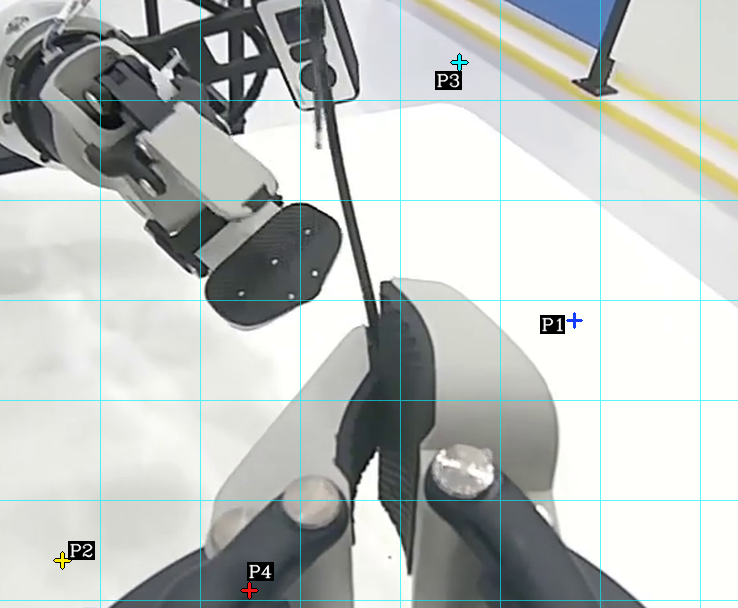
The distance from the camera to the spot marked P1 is 0.462 m.
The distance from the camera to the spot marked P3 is 1.958 m.
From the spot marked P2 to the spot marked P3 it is 1.915 m.
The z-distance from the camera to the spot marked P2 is 0.302 m.
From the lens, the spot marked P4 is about 0.073 m away.
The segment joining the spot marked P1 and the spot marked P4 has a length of 0.422 m.
